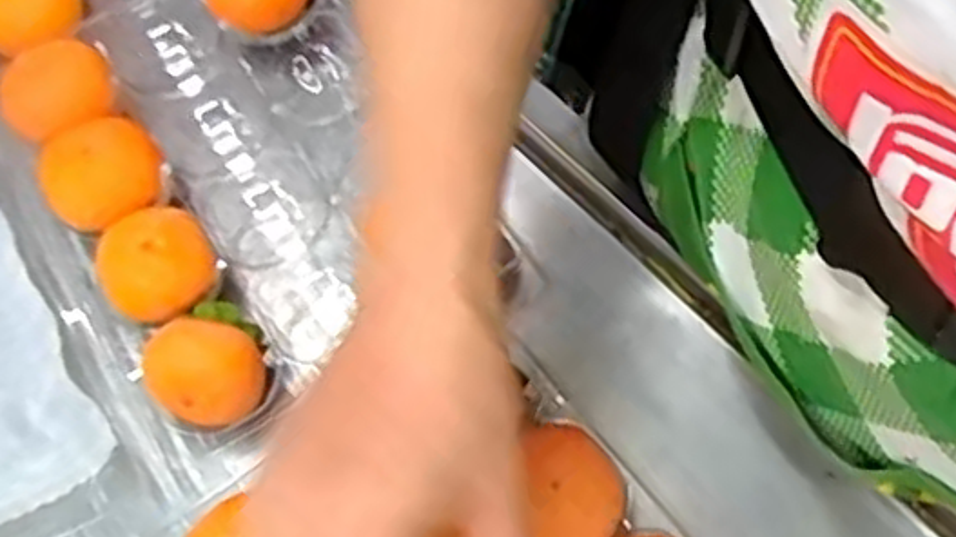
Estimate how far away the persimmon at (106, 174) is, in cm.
48.0
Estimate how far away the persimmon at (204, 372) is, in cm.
44.3
